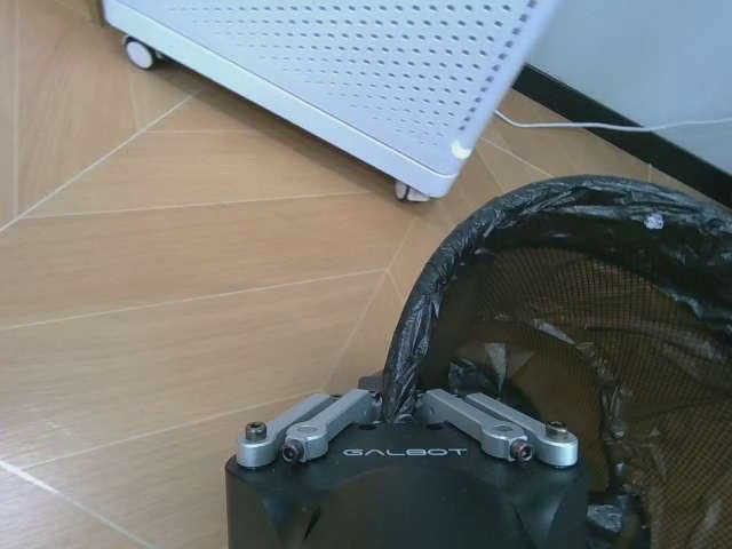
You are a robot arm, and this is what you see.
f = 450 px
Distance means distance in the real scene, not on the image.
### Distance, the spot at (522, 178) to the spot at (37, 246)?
Roughly 73.8 cm

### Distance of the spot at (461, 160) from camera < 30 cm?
No

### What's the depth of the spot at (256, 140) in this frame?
Roughly 67.4 cm

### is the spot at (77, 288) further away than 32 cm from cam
Yes

